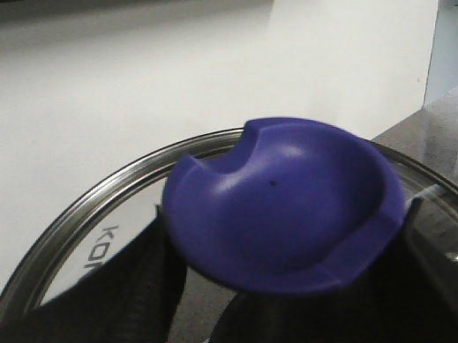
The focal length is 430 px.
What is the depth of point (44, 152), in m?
0.329
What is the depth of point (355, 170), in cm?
12.9
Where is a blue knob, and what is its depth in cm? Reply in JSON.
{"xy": [287, 215], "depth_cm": 12.3}
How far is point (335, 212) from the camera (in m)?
0.122
